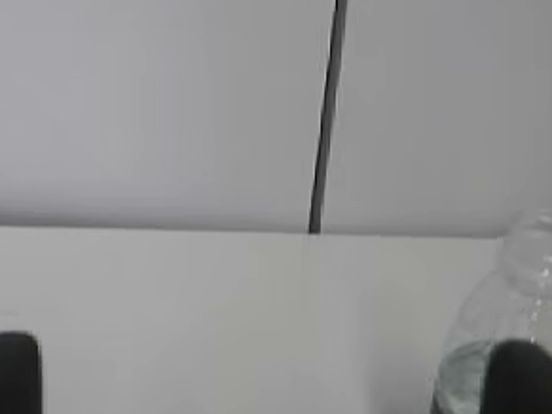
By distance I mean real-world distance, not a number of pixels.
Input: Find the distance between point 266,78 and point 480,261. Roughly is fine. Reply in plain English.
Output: Roughly 20 cm in a straight line.
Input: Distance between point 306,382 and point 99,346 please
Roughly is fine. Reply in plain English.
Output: roughly 12 cm
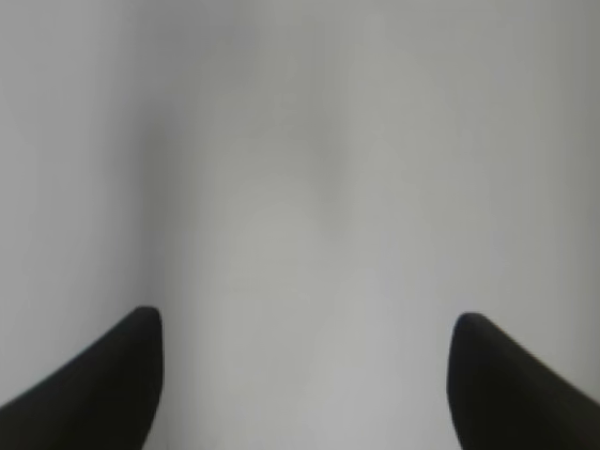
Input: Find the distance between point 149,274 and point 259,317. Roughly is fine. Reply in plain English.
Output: Roughly 9 cm in a straight line.
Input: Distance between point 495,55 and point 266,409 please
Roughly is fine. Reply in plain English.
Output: roughly 31 cm
